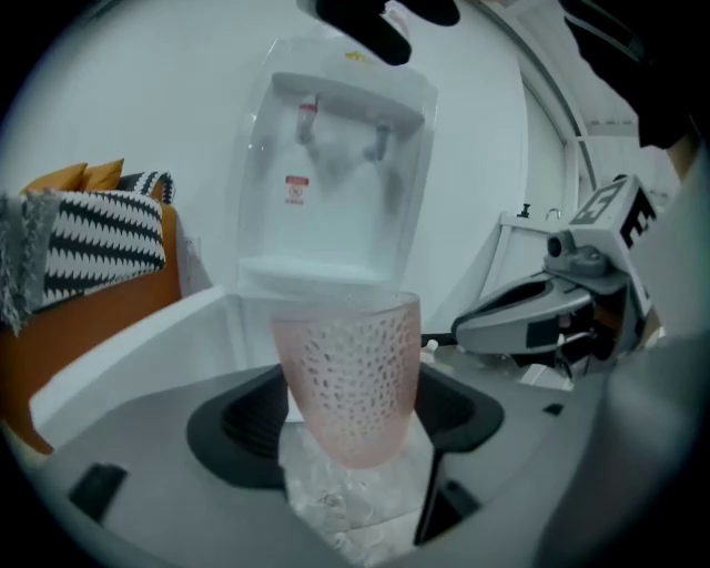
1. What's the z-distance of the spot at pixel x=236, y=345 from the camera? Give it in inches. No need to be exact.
11 inches.
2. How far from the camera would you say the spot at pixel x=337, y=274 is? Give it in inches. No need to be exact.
10 inches.
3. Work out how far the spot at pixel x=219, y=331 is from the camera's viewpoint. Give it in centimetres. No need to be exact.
22 centimetres.
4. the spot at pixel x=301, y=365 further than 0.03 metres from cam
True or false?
True.
